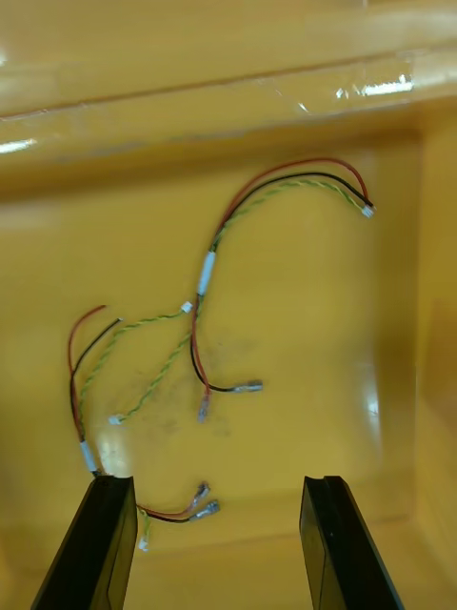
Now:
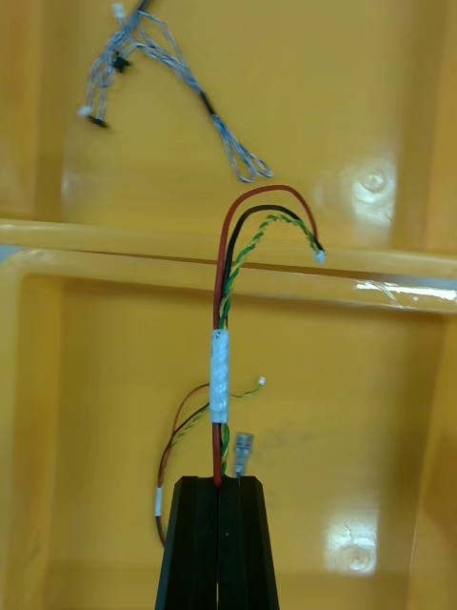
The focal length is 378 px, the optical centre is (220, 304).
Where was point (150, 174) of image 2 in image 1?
out of view
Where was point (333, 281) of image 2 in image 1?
[241, 100]
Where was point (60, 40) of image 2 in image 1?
out of view
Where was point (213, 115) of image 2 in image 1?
out of view
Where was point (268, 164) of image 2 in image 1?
out of view
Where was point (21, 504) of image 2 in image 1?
out of view
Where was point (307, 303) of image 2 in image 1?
[243, 161]
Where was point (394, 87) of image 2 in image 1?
out of view
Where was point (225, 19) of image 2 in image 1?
out of view
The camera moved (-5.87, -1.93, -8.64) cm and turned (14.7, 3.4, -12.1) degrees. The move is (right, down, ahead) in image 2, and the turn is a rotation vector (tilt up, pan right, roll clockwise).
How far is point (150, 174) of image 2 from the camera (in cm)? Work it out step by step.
Same point in image 1: out of view, so can't triangulate
Estimated depth ≈ 27.9 cm
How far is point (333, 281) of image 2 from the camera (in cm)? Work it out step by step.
Same point in image 1: (241, 100)
Lens distortion: small
With the camera's turn undone = (241, 100) rotated by (-14.7, -3.4, 12.1) degrees = (246, 218)
Parallax in x = 246 - 333 = -87 px
Pixels from centre = 246 - 220 = 26 px
Depth = (focal length * move right - pixels from centre * move ahead) / parallax = (378 * (-5.87) - 26 * (-8.64)) / (-87) = (-2218.86 - (-224.64)) / (-87) = -1994.22 / (-87) = 22.9 cm
